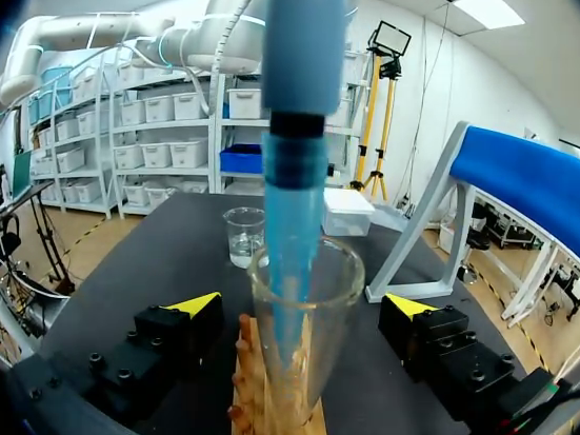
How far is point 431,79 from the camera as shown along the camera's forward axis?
1.792 metres

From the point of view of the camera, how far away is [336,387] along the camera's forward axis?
0.176 metres

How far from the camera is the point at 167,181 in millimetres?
1981

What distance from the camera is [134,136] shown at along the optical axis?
196.4 cm

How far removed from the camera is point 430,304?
0.280 meters

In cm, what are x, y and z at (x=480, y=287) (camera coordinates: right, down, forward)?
(164.4, 60.9, 132.7)

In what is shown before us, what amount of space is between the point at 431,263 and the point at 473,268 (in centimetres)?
197.1

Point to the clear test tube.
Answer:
(301,363)

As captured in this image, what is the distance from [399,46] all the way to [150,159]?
226.8 centimetres

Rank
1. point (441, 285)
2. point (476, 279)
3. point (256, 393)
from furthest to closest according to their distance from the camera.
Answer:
point (476, 279), point (441, 285), point (256, 393)

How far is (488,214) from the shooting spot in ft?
6.892

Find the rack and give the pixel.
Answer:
(252, 416)

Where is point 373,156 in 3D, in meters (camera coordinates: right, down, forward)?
(0.869, -0.647, 2.164)

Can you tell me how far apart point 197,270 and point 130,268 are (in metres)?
0.132

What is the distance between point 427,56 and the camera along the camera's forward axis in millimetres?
1662

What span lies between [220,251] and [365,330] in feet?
0.905

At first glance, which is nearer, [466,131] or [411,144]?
[466,131]

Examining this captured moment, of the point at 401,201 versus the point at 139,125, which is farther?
the point at 401,201

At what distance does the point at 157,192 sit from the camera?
1.783 metres
